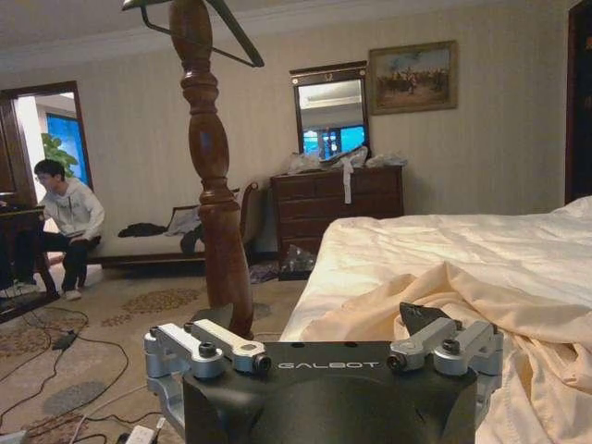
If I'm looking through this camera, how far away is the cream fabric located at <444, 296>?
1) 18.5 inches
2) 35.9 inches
1
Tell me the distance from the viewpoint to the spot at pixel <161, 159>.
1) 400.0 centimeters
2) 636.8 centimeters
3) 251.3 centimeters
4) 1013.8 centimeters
1
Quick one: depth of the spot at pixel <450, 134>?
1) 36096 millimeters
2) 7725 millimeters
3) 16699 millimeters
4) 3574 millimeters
4
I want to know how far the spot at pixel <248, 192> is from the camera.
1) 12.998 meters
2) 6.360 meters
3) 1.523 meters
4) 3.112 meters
4
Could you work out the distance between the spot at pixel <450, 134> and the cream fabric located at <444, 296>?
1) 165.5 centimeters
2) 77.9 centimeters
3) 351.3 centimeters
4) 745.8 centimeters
3
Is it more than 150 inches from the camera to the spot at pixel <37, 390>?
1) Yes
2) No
2
